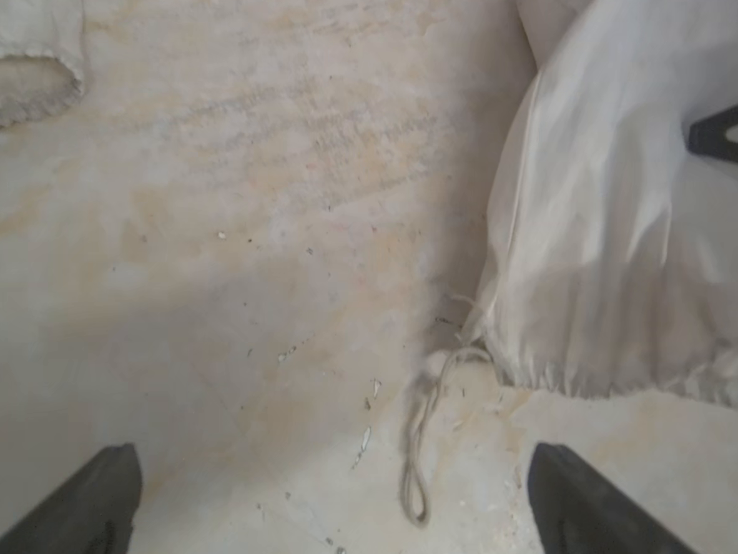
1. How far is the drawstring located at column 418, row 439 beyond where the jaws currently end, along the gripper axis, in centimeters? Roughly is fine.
About 7 cm.
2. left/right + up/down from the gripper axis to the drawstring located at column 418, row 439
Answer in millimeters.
Go 44 mm to the right and 83 mm down.
